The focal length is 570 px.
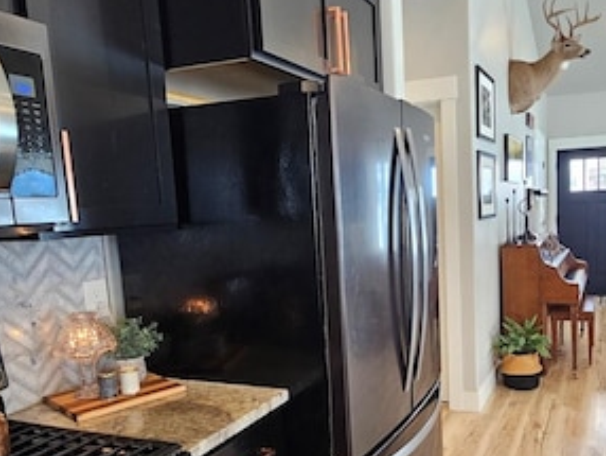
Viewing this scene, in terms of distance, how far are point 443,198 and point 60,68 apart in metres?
2.57

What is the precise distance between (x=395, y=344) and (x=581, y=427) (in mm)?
2111

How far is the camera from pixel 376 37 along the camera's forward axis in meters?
2.34

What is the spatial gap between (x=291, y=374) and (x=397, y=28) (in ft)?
5.17

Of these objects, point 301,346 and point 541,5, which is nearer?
point 301,346

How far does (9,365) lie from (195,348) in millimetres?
459

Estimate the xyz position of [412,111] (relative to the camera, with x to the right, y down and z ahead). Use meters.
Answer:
(0.39, -0.39, 1.97)

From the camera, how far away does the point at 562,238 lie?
766cm

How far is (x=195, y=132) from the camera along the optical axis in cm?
168

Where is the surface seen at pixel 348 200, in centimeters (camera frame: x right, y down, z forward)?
(14, -7, 154)

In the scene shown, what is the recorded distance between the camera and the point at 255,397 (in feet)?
5.02

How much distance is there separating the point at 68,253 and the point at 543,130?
6880mm

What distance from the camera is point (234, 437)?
1408mm

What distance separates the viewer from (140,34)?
1.61 meters

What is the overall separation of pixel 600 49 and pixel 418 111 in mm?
5699

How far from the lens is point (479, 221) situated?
358cm

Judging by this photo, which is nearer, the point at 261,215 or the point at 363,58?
the point at 261,215

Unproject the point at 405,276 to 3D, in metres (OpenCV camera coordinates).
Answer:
(0.35, 0.17, 1.82)

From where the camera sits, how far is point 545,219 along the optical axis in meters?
7.22

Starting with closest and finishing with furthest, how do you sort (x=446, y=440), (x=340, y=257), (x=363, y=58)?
(x=340, y=257), (x=363, y=58), (x=446, y=440)

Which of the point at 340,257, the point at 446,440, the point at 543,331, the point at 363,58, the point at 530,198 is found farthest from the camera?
the point at 530,198

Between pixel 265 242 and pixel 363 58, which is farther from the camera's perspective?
pixel 363 58

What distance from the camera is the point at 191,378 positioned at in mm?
1745
